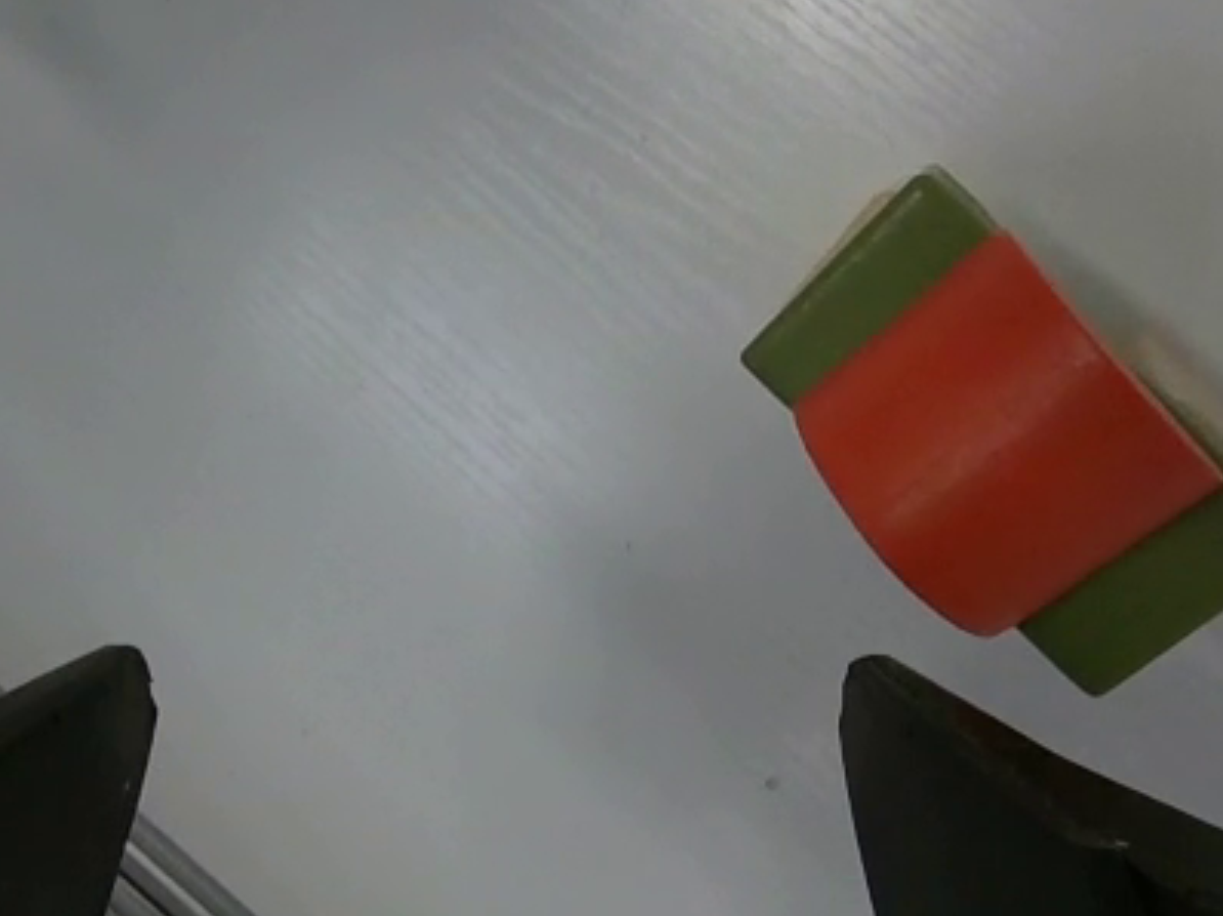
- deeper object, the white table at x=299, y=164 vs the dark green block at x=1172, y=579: The white table
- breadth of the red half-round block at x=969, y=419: 3.0 centimetres
